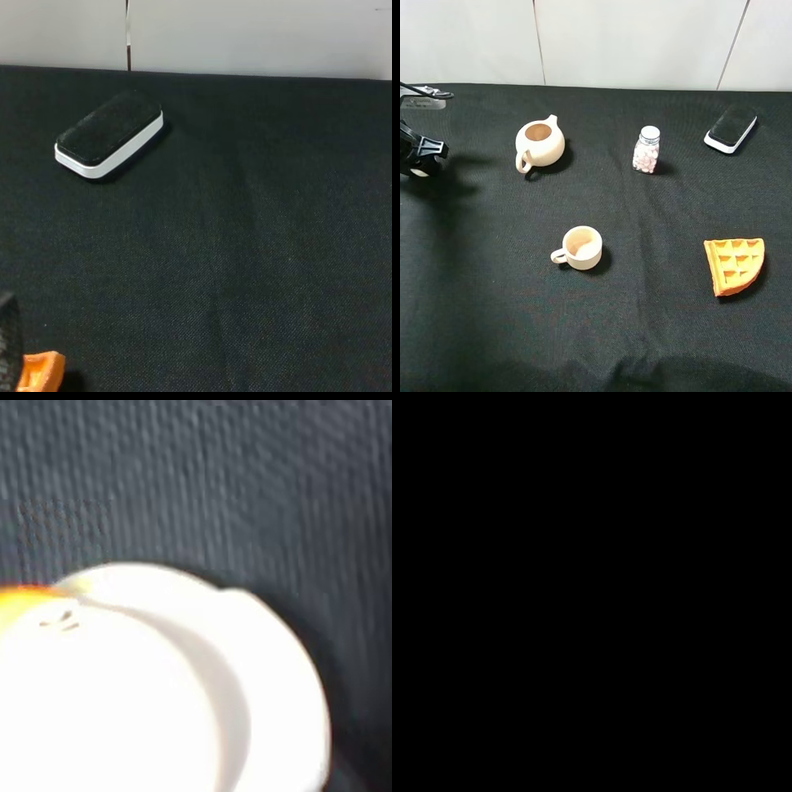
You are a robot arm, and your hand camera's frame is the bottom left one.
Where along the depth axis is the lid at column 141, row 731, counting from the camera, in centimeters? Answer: approximately 8.7 cm
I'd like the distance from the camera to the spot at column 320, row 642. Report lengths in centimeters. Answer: approximately 12.0 cm
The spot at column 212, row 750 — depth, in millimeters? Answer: approximately 88 mm
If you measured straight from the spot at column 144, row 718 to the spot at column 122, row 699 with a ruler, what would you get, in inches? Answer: approximately 0.1 in
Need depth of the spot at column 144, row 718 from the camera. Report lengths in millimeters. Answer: approximately 88 mm
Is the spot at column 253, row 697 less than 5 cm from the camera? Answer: no
